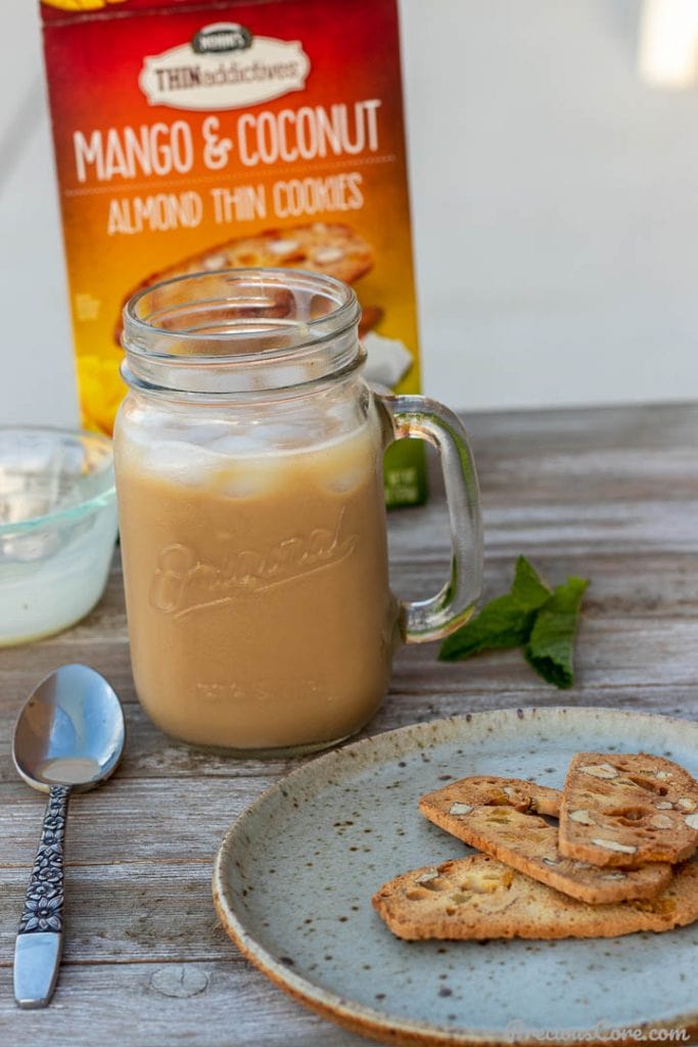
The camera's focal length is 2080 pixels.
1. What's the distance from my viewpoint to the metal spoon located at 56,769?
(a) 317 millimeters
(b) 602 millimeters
b
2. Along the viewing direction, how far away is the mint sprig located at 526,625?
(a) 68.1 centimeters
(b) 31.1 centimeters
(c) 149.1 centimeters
a
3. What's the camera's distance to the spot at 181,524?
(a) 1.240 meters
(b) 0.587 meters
b
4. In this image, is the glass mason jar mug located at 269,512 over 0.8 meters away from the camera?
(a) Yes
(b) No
b
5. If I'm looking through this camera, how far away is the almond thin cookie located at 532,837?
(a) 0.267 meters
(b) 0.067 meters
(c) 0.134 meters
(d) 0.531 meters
d
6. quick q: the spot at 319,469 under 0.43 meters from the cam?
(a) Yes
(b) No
b
